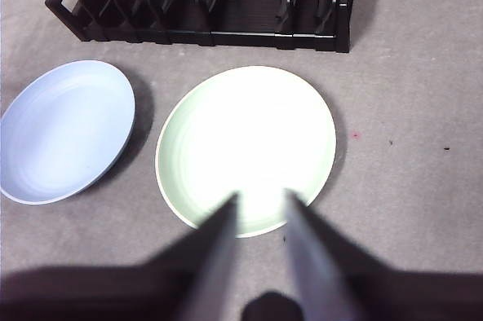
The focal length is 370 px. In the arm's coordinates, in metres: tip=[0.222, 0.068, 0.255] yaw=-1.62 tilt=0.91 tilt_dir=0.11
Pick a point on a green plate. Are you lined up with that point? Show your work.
Green plate: at (244, 137)
Where the gripper would land if it went straight down: (317, 285)
Offset right in the picture ≈ -0.074 m
Offset up in the picture ≈ 0.160 m
Picture right, in the arm's axes = (cos(yaw), sin(yaw)) = (cos(-1.62), sin(-1.62)) = (-0.049, -0.999)
Picture up, in the arm's axes = (-sin(yaw), cos(yaw)) = (0.999, -0.049)
Move = offset right × picture right + offset up × picture up = -0.074 × (-0.049, -0.999) + 0.160 × (0.999, -0.049) = (0.163, 0.066) m
New position = tip + move = (0.222, 0.068) + (0.163, 0.066) = (0.385, 0.134) m
Length of the move = √(0.163² + 0.066²) = 0.176 m
Lined up (within 0.02 m)? 0.176 ≥ 0.02, so no
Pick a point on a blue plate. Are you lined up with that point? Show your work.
Blue plate: at (66, 134)
Where the gripper would land if it went straight down: (317, 285)
Offset right in the picture ≈ -0.313 m
Offset up in the picture ≈ 0.188 m
Picture right, in the arm's axes = (cos(yaw), sin(yaw)) = (cos(-1.62), sin(-1.62)) = (-0.049, -0.999)
Picture up, in the arm's axes = (-sin(yaw), cos(yaw)) = (0.999, -0.049)
Move = offset right × picture right + offset up × picture up = -0.313 × (-0.049, -0.999) + 0.188 × (0.999, -0.049) = (0.203, 0.303) m
New position = tip + move = (0.222, 0.068) + (0.203, 0.303) = (0.425, 0.371) m
Length of the move = √(0.203² + 0.303²) = 0.365 m
Lined up (within 0.02 m)? 0.365 ≥ 0.02, so no
